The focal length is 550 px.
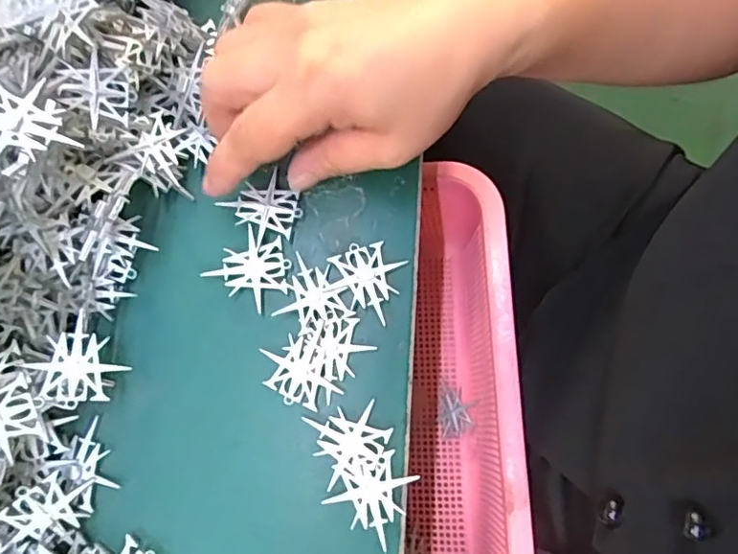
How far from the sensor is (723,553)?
0.509ft

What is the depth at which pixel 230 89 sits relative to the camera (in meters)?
0.226

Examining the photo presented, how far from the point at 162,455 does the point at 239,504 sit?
0.044 metres

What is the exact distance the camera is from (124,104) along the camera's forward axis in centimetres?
24.9

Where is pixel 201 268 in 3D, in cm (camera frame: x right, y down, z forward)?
(-8.1, -0.4, 26.6)

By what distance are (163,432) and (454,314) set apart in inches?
8.70

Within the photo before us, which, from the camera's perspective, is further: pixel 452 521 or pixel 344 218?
pixel 452 521

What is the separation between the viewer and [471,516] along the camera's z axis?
1.224 ft

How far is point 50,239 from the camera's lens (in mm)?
242

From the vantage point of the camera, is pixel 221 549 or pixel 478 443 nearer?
pixel 221 549

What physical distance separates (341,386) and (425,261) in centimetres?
17.7

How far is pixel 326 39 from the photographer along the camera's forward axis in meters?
0.207

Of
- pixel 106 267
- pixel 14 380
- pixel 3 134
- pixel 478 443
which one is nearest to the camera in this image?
pixel 3 134

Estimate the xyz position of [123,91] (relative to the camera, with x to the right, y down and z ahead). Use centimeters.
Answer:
(-11.1, -8.3, 24.8)

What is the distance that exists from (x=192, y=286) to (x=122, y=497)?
0.102 meters

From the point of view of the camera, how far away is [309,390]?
0.831 ft

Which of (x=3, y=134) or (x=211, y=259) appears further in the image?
(x=211, y=259)

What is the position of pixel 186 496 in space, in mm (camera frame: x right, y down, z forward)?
(-85, 101, 256)

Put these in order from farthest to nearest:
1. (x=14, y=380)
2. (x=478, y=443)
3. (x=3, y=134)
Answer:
(x=478, y=443) > (x=14, y=380) > (x=3, y=134)

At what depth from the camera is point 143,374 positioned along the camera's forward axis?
265mm

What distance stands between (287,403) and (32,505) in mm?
115

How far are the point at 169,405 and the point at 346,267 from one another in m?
0.107

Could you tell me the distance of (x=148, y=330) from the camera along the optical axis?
0.267m
